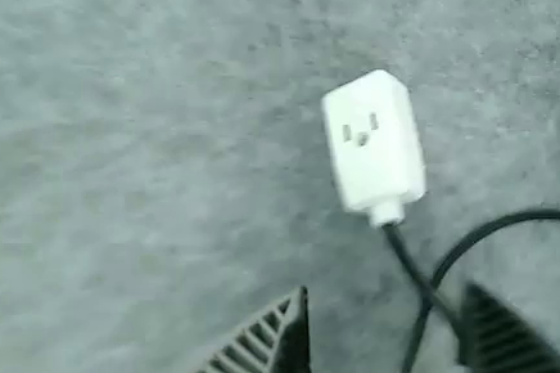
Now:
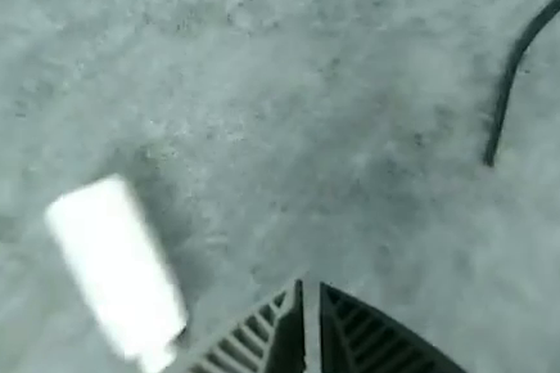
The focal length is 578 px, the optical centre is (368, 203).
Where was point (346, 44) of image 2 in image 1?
[310, 202]
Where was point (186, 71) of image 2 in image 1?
[164, 192]
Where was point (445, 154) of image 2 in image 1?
[376, 315]
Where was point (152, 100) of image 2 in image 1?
[124, 210]
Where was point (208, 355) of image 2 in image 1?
on the gripper
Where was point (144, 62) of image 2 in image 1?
[127, 175]
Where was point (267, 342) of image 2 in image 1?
on the gripper
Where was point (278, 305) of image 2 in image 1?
on the gripper
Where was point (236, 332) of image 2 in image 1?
on the gripper
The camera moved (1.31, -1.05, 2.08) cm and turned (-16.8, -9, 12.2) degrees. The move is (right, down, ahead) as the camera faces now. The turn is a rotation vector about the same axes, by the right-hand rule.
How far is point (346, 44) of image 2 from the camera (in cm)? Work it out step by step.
Same point in image 1: (310, 202)
Lens distortion: small
Without the rotation = (310, 202) rotated by (16.8, 9, -12.2) degrees = (383, 32)
Disparity in x = 383 - 346 = 37 px
Pixels from centre = 383 - 368 = 15 px
Depth = (focal length × move right - pixels from centre × move ahead) / disparity = (578 × 1.31 - 15 × 2.08) / 37 = (757.18 - 31.2) / 37 = 725.98 / 37 = 19.6 cm
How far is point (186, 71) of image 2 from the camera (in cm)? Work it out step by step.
Same point in image 1: (164, 192)
Lens distortion: small
Without the rotation = (164, 192) rotated by (16.8, 9, -12.2) degrees = (240, 57)
Disparity in x = 240 - 186 = 54 px
Pixels from centre = 240 - 368 = -128 px
Depth = (focal length × move right - pixels from centre × move ahead) / disparity = (578 × 1.31 - (-128) × 2.08) / 54 = (757.18 - (-266.24)) / 54 = 1023.42 / 54 = 19.0 cm
